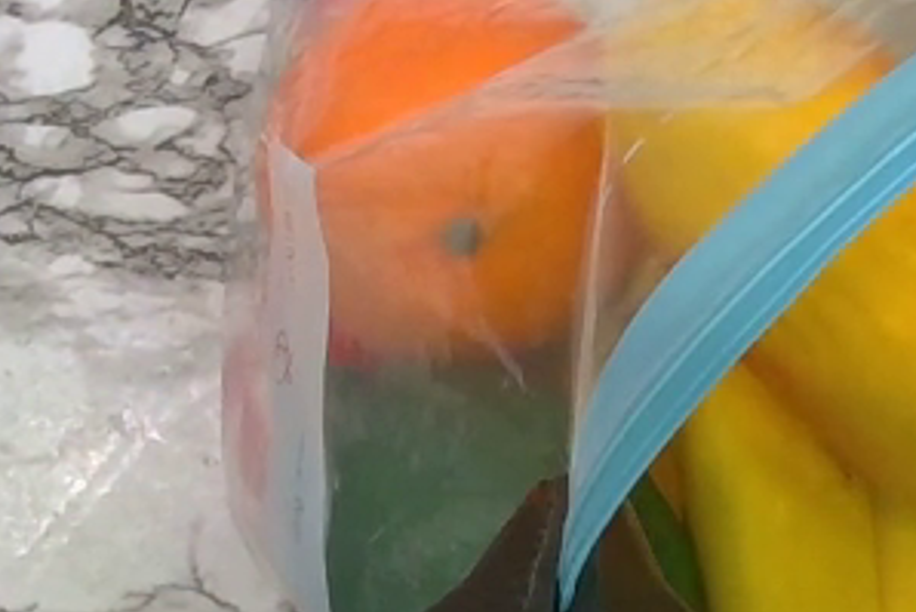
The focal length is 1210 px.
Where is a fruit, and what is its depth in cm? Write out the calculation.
Pixel: (456, 201)
Edges: (300, 155), (601, 143)
Size in the image = √((601 - 300)² + (155 - 143)²) = 301 px
Real size ≈ 5.5 cm
Distance from the camera = focal length × real size / size in the image = 1210 × 5.5 / 301 = 22.1 cm
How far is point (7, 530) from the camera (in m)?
0.312
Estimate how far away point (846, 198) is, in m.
0.109
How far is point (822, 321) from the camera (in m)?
0.192
